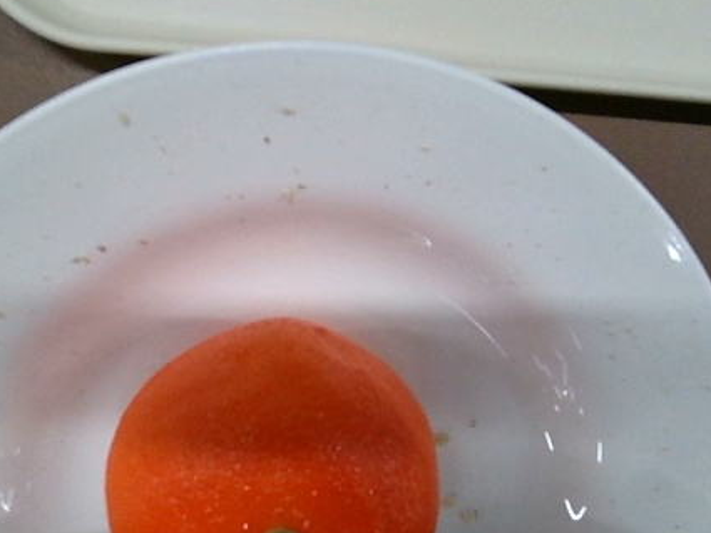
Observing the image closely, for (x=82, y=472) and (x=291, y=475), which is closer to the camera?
(x=291, y=475)

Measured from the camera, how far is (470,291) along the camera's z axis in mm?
171

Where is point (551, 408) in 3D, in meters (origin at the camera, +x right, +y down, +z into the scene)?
(0.053, 0.039, 0.177)

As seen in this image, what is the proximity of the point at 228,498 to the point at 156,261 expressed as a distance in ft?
0.213

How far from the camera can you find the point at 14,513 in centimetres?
15.8

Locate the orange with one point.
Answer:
[273,493]

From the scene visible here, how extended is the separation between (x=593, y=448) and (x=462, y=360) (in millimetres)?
42

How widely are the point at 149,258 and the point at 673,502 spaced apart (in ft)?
0.482

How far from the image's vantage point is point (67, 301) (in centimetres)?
15.4

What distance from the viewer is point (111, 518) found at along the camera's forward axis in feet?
0.413

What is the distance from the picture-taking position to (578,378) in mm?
170

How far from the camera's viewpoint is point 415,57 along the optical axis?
140mm

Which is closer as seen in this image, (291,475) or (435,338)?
(291,475)

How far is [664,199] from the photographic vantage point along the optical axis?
0.189 metres

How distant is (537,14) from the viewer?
17.8cm

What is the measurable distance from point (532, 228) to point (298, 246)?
0.186 ft

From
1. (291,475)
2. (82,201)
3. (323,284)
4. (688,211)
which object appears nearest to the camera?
(291,475)

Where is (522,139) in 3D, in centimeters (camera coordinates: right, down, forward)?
(3.7, -2.8, 14.7)
